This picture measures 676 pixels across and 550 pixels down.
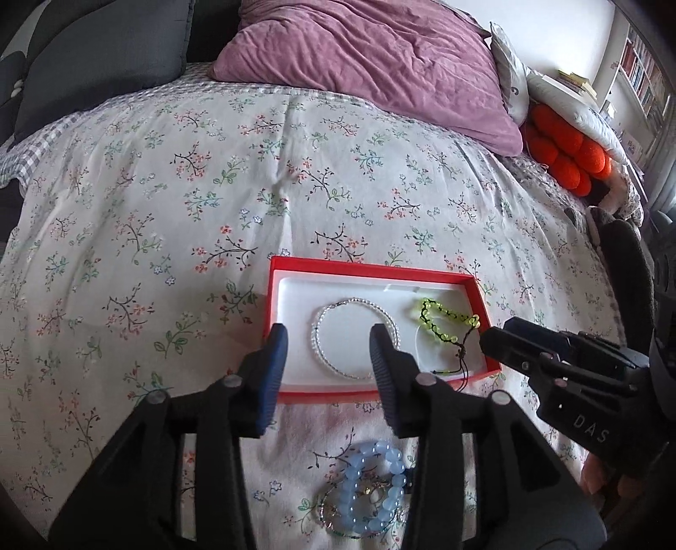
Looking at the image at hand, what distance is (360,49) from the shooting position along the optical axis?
1.363ft

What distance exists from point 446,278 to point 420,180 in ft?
0.61

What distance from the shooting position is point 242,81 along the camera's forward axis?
0.43m

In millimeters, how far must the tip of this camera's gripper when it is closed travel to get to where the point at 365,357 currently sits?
56

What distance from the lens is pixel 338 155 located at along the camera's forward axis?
0.31m

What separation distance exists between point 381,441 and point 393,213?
0.25m

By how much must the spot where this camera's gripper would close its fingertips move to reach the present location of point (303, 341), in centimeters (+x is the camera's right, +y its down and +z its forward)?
(-1.5, 1.5, 3.7)

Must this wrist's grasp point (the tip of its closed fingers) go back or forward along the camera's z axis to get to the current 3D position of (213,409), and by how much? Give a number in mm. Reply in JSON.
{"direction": "back", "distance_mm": 68}

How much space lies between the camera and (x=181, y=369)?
0.16 metres

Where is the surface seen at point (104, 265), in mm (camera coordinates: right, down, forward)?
(-221, 0, 188)

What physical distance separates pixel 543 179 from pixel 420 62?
0.44 metres

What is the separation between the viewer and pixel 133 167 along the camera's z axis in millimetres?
261

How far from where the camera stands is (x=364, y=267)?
7.52 inches

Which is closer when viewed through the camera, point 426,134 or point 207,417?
point 207,417

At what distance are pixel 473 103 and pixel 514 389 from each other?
633mm

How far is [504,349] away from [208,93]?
52.3 cm

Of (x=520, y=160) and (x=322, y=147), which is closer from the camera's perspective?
(x=322, y=147)

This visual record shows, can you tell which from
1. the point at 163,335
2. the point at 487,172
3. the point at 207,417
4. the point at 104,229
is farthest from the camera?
the point at 487,172

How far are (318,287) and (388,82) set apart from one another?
0.50 m

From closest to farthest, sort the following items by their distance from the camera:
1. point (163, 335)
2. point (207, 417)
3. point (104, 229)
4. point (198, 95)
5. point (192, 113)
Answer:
point (207, 417)
point (163, 335)
point (104, 229)
point (192, 113)
point (198, 95)

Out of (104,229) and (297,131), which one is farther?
(297,131)

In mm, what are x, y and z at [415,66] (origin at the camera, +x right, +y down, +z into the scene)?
(202, -455, 439)

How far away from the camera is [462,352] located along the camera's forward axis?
17.7 centimetres

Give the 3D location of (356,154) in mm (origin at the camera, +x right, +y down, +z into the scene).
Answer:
(39, -146, 317)

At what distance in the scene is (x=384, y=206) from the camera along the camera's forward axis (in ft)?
1.00

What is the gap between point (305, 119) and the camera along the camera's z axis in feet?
1.08

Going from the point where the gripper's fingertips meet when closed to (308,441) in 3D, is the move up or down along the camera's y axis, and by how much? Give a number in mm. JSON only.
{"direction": "down", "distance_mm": 91}
